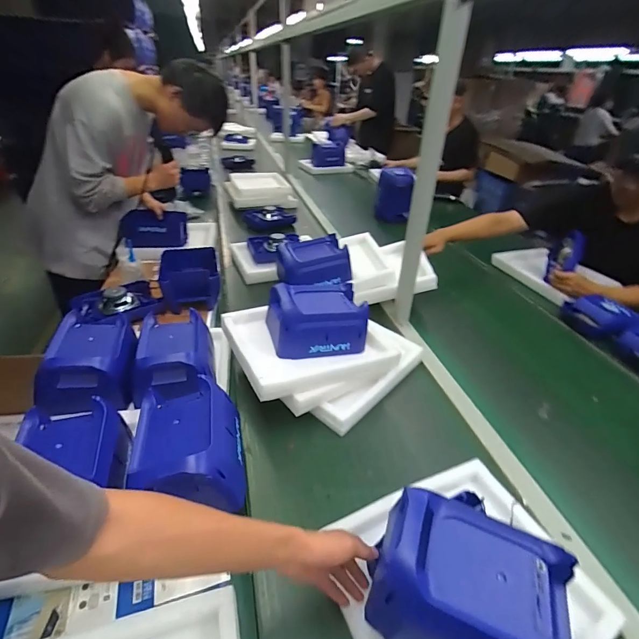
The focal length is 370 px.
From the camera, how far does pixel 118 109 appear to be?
1200 mm

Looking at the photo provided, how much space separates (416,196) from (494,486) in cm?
80.5

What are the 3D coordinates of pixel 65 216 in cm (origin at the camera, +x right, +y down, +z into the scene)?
(-90.9, -36.8, 131.4)

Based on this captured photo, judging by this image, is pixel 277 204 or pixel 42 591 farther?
pixel 277 204

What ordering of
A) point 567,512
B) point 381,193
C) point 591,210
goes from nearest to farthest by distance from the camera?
point 567,512, point 591,210, point 381,193

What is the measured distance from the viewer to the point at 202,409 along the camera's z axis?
66.6cm

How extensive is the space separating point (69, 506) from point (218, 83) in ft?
4.61

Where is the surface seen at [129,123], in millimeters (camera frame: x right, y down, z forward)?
(-651, -671, 1260)

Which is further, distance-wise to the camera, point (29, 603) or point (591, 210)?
point (591, 210)

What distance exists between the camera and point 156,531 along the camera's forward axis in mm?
359

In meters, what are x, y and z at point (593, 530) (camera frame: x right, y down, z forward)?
(0.599, 0.460, 0.803)

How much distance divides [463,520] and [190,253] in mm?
1087

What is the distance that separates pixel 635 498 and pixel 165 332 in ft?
3.60

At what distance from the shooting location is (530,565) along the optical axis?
1.480ft

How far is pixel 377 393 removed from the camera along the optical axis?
0.87 metres

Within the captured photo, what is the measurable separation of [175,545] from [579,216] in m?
1.83

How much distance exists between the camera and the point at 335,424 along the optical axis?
0.79m

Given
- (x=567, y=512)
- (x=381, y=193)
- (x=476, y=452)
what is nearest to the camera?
(x=476, y=452)

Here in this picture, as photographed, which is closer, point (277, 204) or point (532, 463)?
point (532, 463)

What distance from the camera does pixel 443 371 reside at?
97.6 centimetres

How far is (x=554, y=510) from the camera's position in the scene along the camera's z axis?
0.69m

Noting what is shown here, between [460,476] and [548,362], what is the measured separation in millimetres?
520

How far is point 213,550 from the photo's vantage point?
39.0 centimetres
